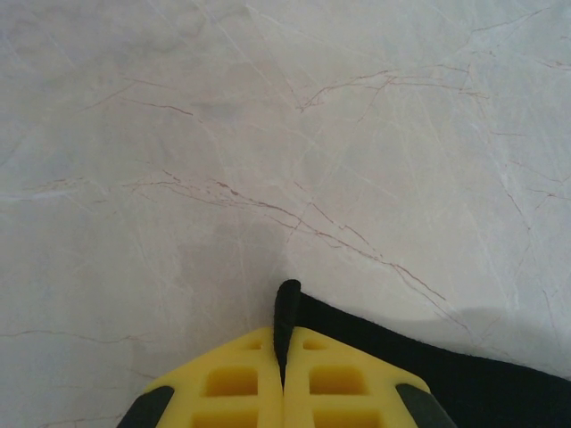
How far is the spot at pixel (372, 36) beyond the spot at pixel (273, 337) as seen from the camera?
about 3.0 centimetres
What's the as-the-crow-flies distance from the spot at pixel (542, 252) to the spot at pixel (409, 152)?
about 5.4 centimetres
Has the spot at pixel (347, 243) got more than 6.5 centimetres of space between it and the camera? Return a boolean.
true
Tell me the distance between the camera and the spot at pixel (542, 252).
about 11.1 centimetres
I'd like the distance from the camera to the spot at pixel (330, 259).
about 10.2 centimetres
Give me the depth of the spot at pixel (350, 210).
about 10.4 centimetres
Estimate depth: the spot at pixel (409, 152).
about 10.9 centimetres
